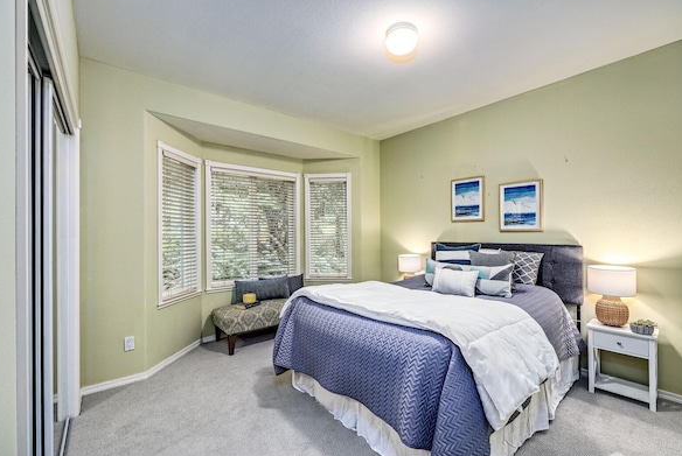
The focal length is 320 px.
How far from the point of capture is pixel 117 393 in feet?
8.36

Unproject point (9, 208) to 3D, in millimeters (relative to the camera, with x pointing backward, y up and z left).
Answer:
(-746, 47, 779)

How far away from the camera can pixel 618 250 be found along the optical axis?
2715mm

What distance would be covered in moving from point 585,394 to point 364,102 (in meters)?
3.35

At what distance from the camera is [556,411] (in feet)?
7.52

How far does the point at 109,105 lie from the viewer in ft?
8.82

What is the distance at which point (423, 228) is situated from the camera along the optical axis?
4294 millimetres

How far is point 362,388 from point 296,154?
10.9 feet

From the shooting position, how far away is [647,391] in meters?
2.42

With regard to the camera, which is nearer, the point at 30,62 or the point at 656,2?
the point at 30,62

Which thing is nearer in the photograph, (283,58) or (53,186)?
(53,186)

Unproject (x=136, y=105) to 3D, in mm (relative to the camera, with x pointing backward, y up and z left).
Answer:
(-2834, 1091, 1824)

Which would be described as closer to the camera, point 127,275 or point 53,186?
point 53,186

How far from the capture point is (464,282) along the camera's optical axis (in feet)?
8.75

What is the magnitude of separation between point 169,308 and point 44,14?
2612 millimetres

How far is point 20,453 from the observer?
30.0 inches

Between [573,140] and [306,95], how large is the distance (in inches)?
103

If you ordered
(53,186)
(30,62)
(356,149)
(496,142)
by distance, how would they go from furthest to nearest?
(356,149) > (496,142) > (53,186) > (30,62)

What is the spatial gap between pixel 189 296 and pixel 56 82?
2.43 m

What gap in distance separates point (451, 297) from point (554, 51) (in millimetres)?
2129

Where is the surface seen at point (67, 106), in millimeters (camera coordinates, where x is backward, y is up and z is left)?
(-1909, 728, 1642)

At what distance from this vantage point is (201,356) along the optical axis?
11.0 feet

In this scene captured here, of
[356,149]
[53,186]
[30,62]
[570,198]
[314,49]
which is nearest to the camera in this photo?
[30,62]
